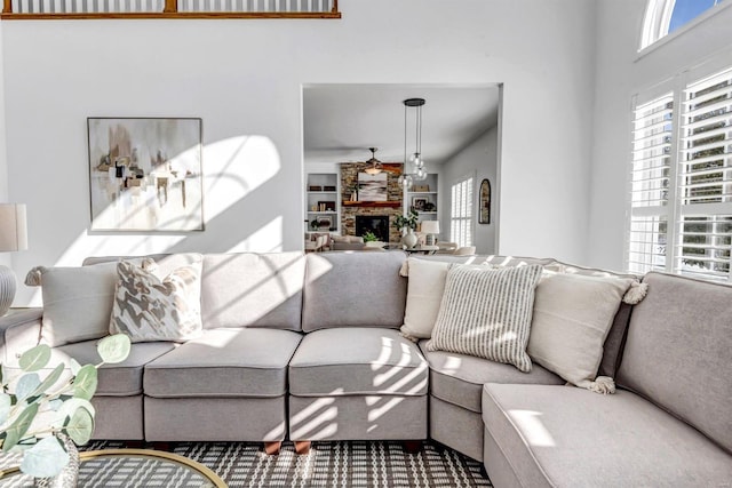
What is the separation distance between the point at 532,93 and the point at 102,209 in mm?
3836

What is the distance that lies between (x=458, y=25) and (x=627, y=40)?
1.28m

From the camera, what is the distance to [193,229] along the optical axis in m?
3.50

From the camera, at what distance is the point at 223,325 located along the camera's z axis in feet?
7.72

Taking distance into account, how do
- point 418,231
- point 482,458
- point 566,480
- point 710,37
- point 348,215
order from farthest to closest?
1. point 348,215
2. point 418,231
3. point 710,37
4. point 482,458
5. point 566,480

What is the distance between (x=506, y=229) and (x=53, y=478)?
3371mm

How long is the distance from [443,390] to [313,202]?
936 centimetres

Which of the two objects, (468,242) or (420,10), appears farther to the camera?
(468,242)

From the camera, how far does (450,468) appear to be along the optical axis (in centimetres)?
180

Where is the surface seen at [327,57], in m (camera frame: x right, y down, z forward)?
(-0.33, -1.59, 3.45)

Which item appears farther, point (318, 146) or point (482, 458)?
point (318, 146)

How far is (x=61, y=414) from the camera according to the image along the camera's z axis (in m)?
0.84

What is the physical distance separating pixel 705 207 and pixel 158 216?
3889 mm

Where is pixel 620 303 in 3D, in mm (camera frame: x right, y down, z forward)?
(1033, 241, 1638)

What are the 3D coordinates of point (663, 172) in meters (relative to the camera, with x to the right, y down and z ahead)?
(1.93, -0.47, 2.61)

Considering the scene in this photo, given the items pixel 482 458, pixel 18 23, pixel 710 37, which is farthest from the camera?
pixel 18 23

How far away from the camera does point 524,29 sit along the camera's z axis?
3.43 metres

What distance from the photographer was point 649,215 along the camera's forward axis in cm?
272

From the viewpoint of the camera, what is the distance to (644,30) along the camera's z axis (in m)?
2.82

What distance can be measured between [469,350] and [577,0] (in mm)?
3241

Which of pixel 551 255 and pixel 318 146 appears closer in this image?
pixel 551 255

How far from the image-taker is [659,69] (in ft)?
8.51

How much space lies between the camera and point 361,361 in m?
1.81
